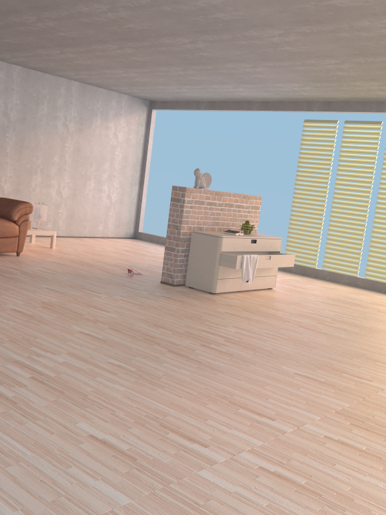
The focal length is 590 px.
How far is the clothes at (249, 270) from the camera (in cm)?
614.8
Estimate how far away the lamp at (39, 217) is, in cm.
818.6
